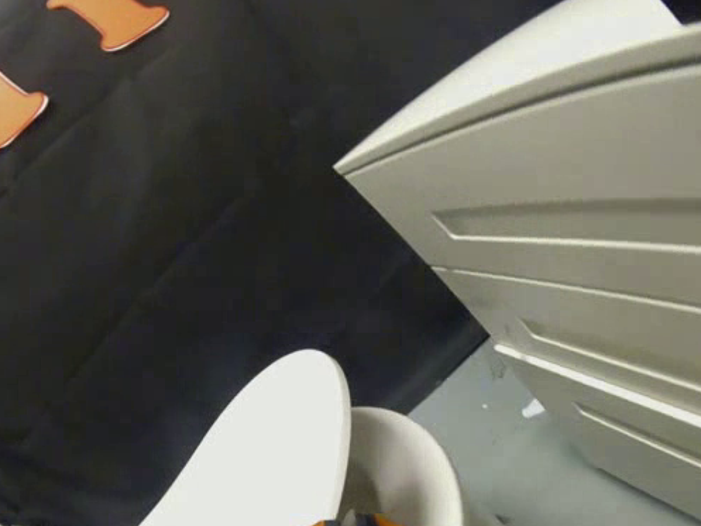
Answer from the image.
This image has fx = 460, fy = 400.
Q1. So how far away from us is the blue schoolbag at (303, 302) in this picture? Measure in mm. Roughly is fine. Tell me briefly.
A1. The camera can't see the blue schoolbag from here.

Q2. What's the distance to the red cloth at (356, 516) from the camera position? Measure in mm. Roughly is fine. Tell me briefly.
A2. No red cloth in view, so I can't say.

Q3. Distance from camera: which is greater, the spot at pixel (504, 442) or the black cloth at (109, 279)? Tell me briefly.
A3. the black cloth at (109, 279)

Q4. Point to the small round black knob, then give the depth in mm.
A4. I can't see the small round black knob here.

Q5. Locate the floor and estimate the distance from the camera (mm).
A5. (559, 491), 554 mm

